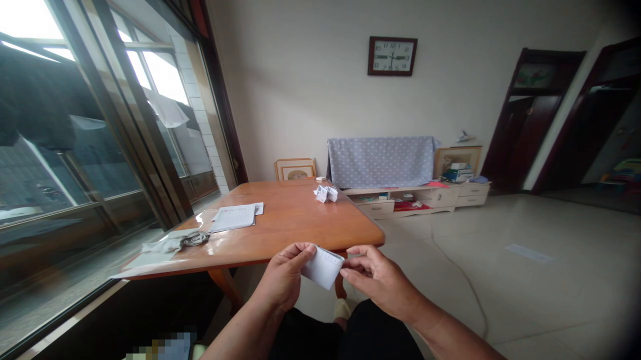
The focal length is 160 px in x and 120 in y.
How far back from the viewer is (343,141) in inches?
69.07

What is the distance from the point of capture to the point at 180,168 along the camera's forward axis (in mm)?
3133

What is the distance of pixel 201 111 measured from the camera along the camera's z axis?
145.4 centimetres

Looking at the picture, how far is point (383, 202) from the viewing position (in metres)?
1.638

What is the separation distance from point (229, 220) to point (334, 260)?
594 millimetres

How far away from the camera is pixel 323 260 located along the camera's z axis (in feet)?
0.961

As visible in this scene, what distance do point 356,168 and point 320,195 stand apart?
3.806 ft

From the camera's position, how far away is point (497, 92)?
1.987 m

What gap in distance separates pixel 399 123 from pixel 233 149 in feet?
6.618

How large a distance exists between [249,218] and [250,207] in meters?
0.136

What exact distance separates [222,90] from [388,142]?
5.861ft

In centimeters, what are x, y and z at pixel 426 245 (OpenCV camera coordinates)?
(98.8, 76.5, 151.8)

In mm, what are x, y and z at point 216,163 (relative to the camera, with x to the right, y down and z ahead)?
(-1160, -315, 1761)

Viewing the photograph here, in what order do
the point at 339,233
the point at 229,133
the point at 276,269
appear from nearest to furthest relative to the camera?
1. the point at 276,269
2. the point at 339,233
3. the point at 229,133

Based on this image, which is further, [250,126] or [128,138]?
[250,126]

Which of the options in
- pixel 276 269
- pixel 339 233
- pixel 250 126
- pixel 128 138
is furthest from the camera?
pixel 250 126

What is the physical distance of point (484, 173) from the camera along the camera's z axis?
297.8cm

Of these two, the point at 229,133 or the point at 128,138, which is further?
the point at 229,133

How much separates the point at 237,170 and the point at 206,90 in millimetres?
914

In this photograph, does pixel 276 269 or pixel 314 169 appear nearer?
pixel 276 269

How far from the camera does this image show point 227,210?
81.0cm

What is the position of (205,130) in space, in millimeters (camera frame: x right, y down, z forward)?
(-1127, -696, 1542)

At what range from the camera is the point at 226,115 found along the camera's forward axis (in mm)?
1458
